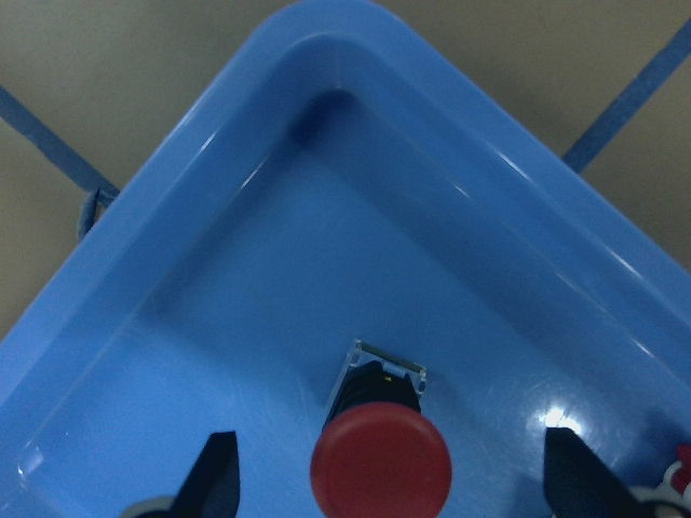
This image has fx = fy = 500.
The red-capped black push-button @ x=381, y=462 appears at a camera distance of 13.8 centimetres.
In this image, the depth of the surface at x=346, y=334 is roughly 19.9 centimetres.
The distance from the camera to the surface at x=102, y=18 is 19.8 centimetres.
Seen from the camera, the surface at x=358, y=323 lies at a depth of 19.8 centimetres.
The scene depth at the surface at x=566, y=35 is 19.6 centimetres.
The z-distance from the camera to the surface at x=290, y=502 is 20.7 centimetres.
